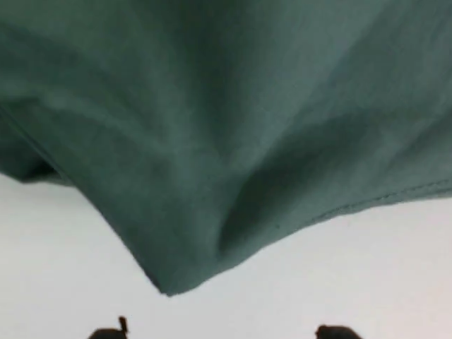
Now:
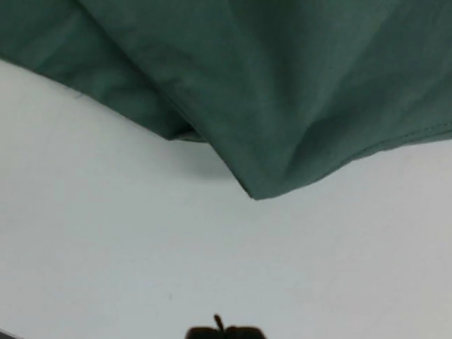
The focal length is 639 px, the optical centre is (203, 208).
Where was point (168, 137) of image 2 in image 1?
[18, 178]
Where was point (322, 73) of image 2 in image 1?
[271, 107]
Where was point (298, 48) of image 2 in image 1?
[237, 67]
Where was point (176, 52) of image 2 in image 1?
[31, 52]
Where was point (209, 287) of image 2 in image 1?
out of view
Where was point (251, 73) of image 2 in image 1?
[158, 97]
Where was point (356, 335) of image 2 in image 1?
out of view
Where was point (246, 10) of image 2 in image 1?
out of view
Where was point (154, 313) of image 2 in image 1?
out of view
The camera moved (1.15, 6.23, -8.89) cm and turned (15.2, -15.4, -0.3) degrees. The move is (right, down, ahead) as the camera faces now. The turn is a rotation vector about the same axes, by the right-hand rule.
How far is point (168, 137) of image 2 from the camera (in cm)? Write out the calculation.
Same point in image 1: (18, 178)
Lens distortion: small
Corrected for the turn = (18, 178) rotated by (-15.2, 15.4, 0.3) degrees = (193, 348)
Disparity in y = 348 - 137 = 211 px
Pixels from centre = 348 - 208 = 140 px
Depth = (focal length × move down - pixels from centre × move ahead) / disparity = (639 × 6.23 - 140 × (-8.89)) / 211 = (3980.97 - (-1244.6)) / 211 = 5225.57 / 211 = 24.8 cm
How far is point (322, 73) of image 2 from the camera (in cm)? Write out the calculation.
Same point in image 1: (271, 107)
Lens distortion: small
Corrected for the turn = (271, 107) rotated by (-15.2, 15.4, 0.3) degrees = (454, 278)
Disparity in y = 278 - 73 = 205 px
Pixels from centre = 278 - 208 = 70 px
Depth = (focal length × move down - pixels from centre × move ahead) / disparity = (639 × 6.23 - 70 × (-8.89)) / 205 = (3980.97 - (-622.3)) / 205 = 4603.27 / 205 = 22.5 cm
